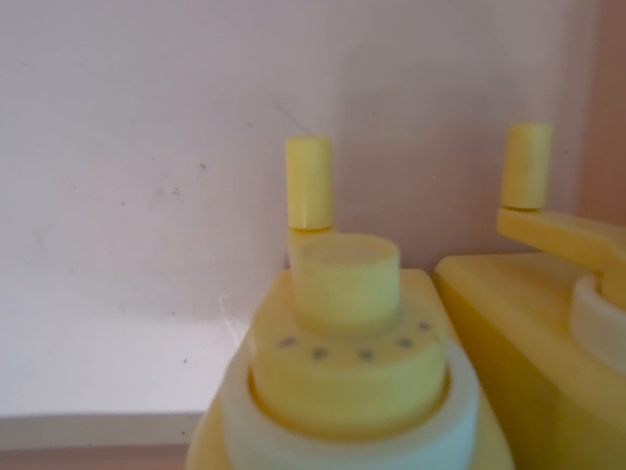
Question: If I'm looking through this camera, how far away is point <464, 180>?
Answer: It's 4.6 inches away.

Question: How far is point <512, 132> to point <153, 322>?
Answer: It's about 4.6 inches.

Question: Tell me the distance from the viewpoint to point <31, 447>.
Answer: Around 5.6 inches.

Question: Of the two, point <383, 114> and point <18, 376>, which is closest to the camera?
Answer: It looks like point <383, 114> is nearer.

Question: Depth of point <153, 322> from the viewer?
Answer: 5.1 inches, roughly.

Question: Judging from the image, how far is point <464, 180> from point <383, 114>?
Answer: ~1.2 inches

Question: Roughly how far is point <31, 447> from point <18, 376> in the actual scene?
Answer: 1.0 inches

